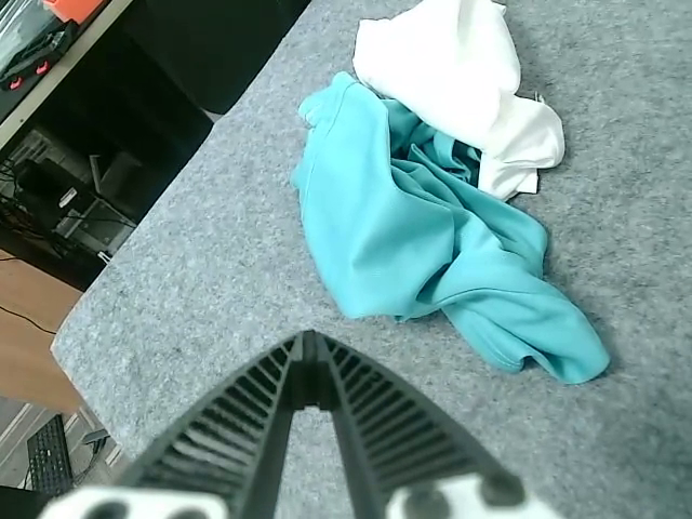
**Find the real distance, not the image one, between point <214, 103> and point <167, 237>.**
57.1 cm

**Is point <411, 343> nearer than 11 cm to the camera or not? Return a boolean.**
false

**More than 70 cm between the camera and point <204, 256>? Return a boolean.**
false

